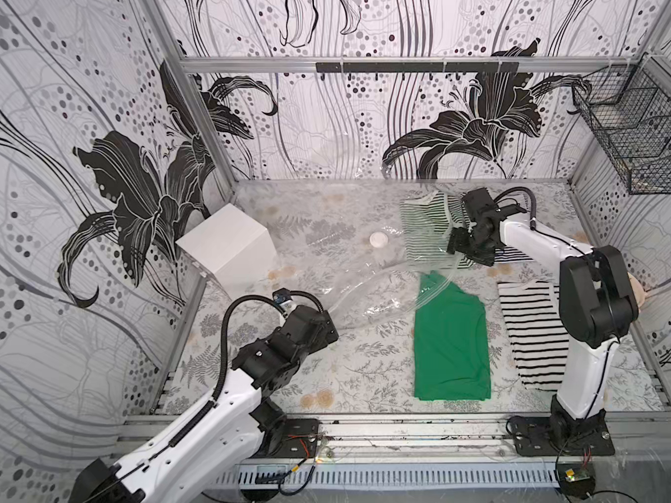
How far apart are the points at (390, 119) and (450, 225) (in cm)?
37.0
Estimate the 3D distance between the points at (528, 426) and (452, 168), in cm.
77.7
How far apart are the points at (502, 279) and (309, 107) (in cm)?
74.1
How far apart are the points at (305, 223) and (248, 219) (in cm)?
20.8
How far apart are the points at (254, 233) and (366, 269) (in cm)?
31.6
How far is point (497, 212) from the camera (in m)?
0.733
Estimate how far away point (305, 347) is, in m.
0.644
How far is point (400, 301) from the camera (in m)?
0.956
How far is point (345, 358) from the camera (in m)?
0.862
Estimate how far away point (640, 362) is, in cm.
85.0
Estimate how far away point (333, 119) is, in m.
1.096
